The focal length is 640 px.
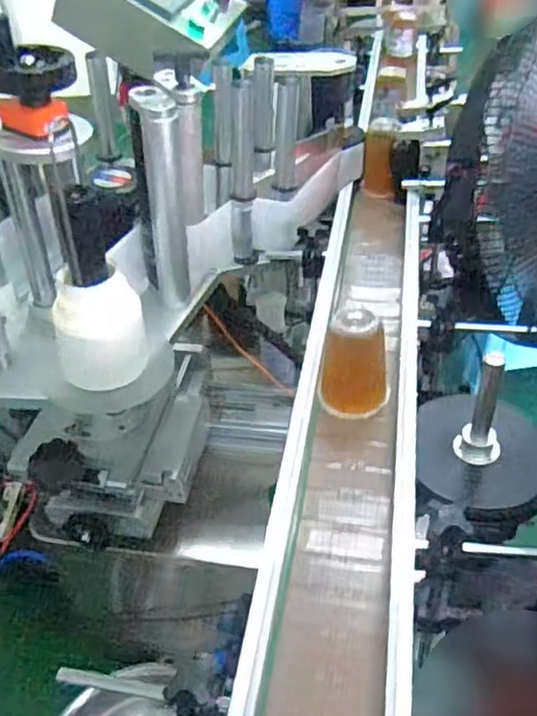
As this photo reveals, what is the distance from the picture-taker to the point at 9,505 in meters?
1.730

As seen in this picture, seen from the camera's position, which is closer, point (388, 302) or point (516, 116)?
point (516, 116)

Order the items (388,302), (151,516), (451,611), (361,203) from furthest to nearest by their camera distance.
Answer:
(361,203)
(151,516)
(388,302)
(451,611)

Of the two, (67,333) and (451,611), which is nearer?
(451,611)

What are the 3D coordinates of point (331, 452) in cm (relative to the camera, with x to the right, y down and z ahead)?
(7.2, 10.9, 73.6)

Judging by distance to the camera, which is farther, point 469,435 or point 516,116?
point 516,116

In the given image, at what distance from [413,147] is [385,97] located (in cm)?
34.5

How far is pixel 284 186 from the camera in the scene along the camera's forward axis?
0.932 metres

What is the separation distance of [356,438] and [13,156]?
512 mm

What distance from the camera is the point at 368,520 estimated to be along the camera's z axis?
2.218ft

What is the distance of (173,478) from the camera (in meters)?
1.034

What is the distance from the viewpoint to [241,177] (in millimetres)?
914

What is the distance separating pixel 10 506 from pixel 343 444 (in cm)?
129.5

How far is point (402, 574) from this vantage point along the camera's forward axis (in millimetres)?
551

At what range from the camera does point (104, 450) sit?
3.139 feet

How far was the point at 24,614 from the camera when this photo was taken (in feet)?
5.005

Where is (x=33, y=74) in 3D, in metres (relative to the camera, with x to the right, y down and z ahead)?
(-0.245, -0.295, 0.668)

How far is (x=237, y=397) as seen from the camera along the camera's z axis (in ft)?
4.344

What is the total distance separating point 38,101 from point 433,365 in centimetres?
59.0

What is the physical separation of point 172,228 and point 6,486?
119.4cm

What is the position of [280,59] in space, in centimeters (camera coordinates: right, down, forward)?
(2.0, -48.5, 103.8)

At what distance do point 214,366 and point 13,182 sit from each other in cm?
65.6

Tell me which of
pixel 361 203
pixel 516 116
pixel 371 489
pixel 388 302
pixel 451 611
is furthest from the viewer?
pixel 361 203
